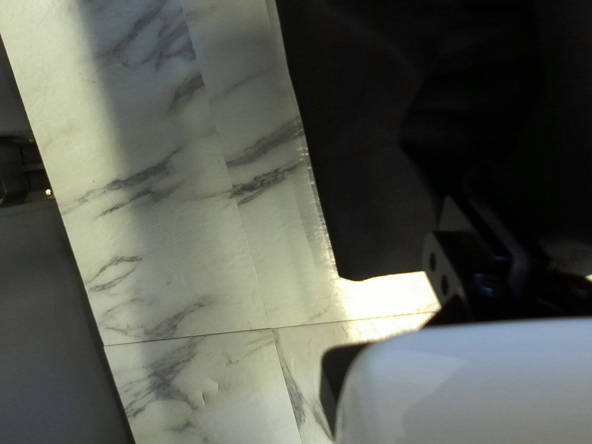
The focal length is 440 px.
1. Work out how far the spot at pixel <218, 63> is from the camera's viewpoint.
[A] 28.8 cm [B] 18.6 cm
A
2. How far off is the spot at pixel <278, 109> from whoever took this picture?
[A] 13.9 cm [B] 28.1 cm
B
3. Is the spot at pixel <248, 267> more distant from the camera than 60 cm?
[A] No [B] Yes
A
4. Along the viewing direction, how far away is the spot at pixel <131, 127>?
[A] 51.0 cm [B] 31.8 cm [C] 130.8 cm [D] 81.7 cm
B
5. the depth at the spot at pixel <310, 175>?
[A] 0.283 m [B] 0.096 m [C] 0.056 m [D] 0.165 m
A
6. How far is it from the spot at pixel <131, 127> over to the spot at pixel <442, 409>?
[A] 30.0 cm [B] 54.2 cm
A
